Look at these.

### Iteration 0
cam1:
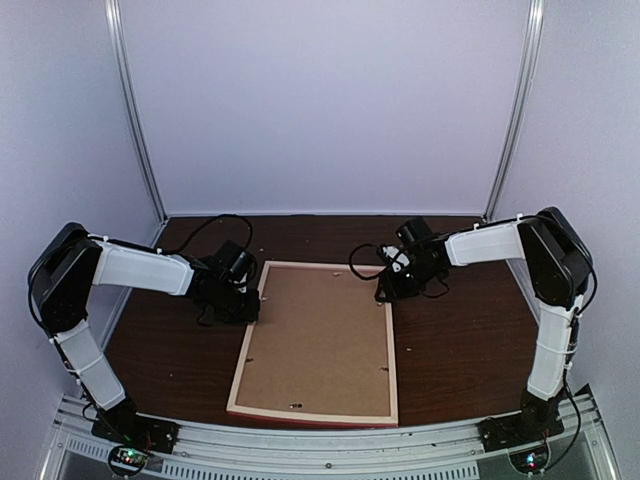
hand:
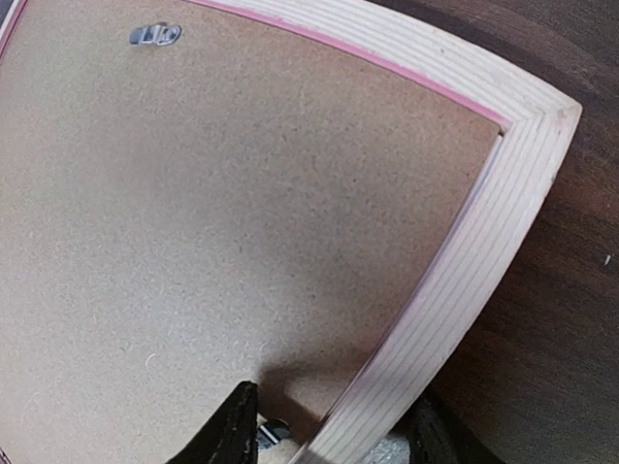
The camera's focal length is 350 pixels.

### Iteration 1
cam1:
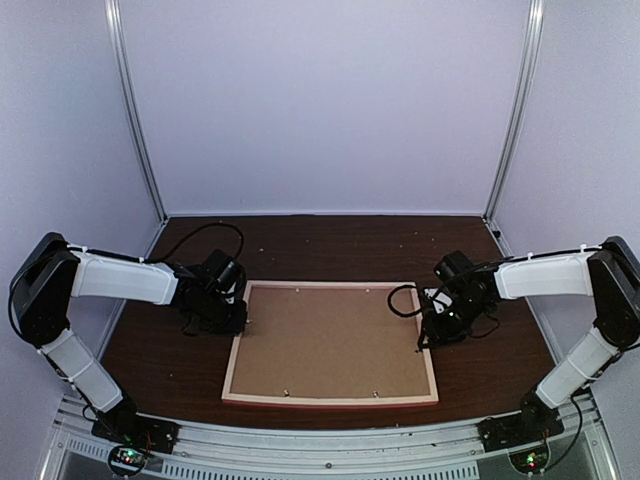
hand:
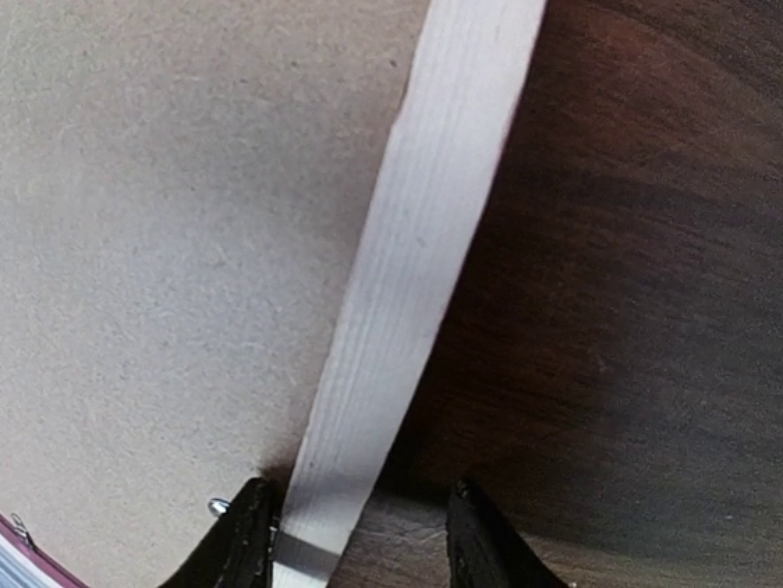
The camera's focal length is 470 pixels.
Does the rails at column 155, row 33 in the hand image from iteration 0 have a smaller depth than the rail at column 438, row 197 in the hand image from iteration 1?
no
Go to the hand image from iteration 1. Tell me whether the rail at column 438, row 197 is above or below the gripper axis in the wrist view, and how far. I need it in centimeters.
up 6.7 centimeters
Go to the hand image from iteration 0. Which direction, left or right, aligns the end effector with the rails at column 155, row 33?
left
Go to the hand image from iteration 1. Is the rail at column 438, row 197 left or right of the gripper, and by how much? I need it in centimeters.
right 1.0 centimeters
